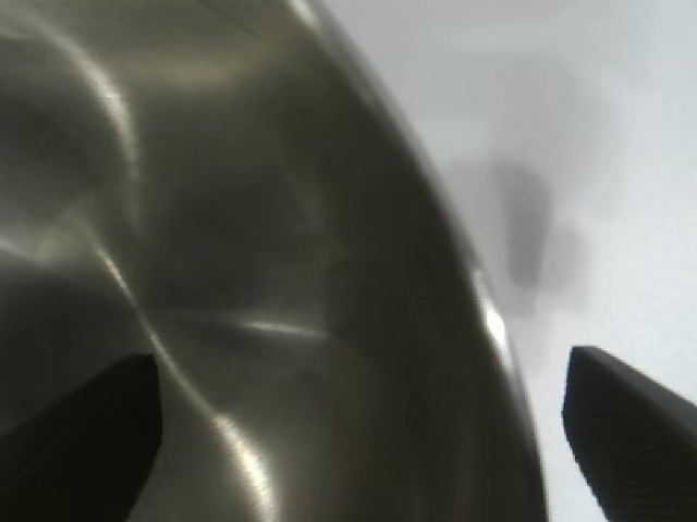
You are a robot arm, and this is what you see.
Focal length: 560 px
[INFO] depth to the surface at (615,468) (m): 0.103
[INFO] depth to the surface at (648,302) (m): 0.156
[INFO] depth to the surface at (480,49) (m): 0.148
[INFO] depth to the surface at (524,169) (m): 0.151
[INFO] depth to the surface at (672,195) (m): 0.150
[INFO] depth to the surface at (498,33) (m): 0.147
